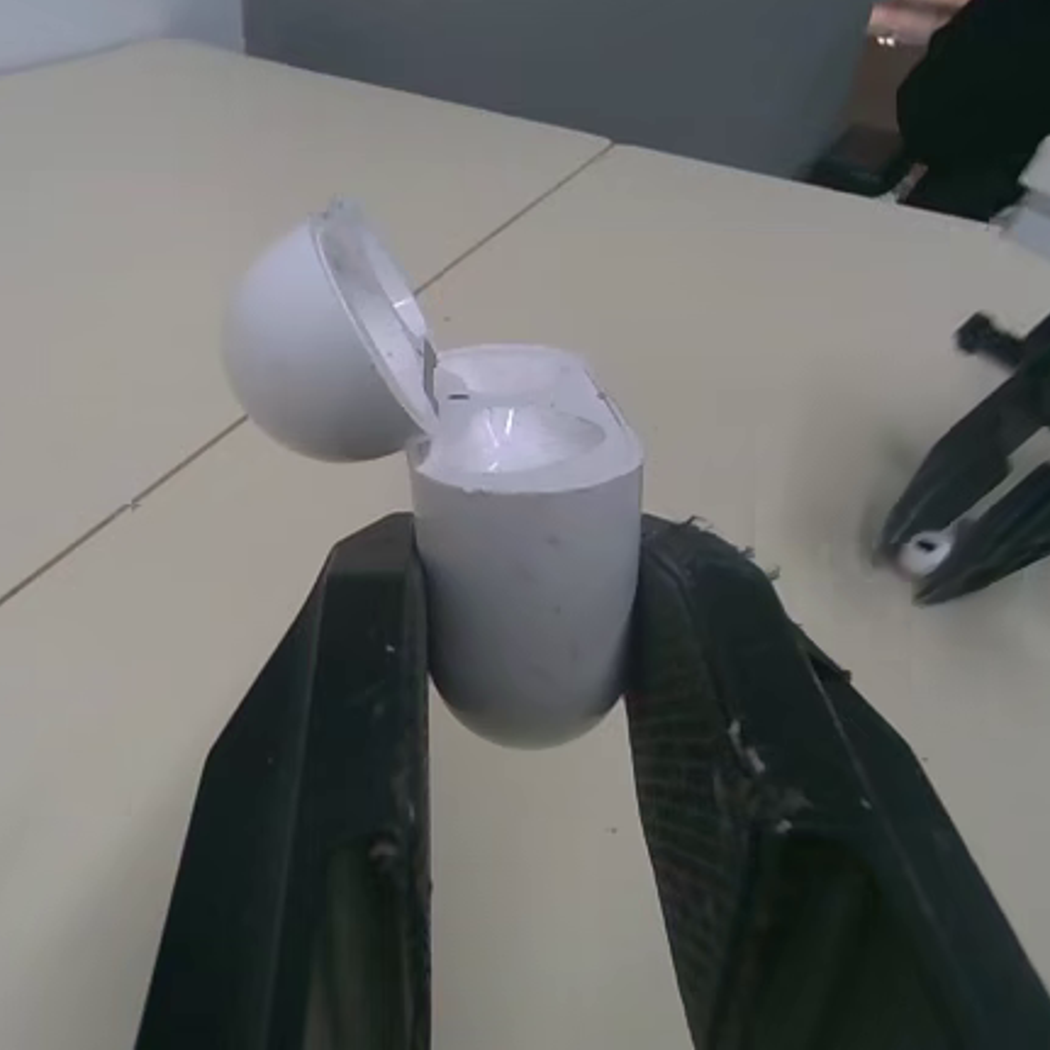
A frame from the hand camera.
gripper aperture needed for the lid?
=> ~1.9cm
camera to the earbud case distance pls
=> ~7.5cm
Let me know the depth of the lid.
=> ~7.9cm
